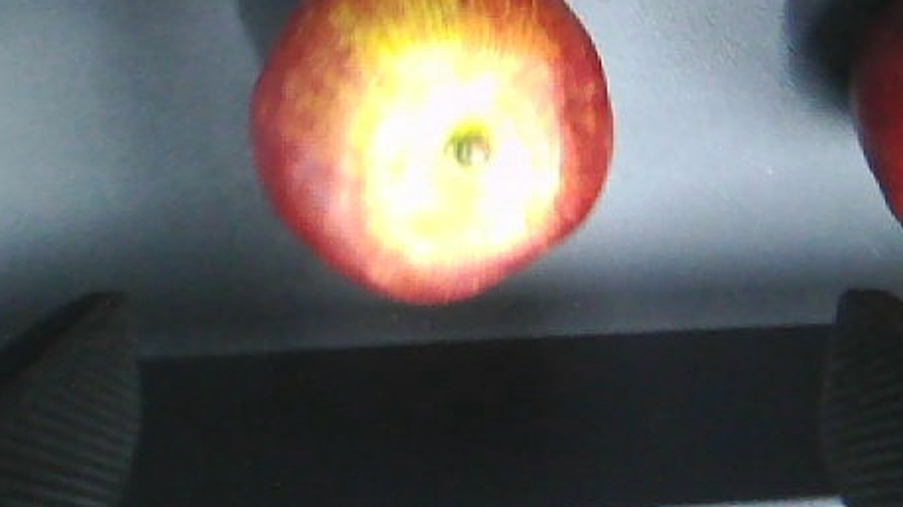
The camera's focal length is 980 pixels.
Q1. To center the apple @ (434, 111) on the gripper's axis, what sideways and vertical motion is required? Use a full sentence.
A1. You point straight at the apple @ (434, 111) after moving 7 mm to the left and 13 mm up.

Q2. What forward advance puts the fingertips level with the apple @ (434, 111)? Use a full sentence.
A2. The fingertips would draw even with the apple @ (434, 111) after a forward move of 57 mm.

